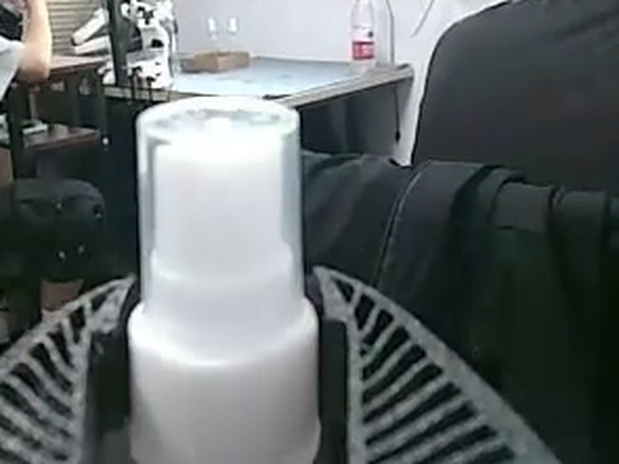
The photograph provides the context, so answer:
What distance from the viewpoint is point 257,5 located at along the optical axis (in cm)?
320.7

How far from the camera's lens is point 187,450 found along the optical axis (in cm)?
11.8

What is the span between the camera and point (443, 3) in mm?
2814

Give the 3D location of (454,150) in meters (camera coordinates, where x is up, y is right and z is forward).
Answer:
(0.071, 0.125, 0.825)

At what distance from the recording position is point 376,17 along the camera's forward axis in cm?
294.3

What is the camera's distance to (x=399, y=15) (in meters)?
2.906

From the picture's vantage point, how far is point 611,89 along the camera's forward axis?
745 millimetres

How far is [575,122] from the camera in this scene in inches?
29.78

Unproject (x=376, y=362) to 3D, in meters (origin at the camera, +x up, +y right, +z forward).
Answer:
(-0.014, 0.007, 0.109)

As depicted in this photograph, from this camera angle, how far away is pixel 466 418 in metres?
0.101

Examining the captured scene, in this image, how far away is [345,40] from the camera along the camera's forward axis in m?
3.021
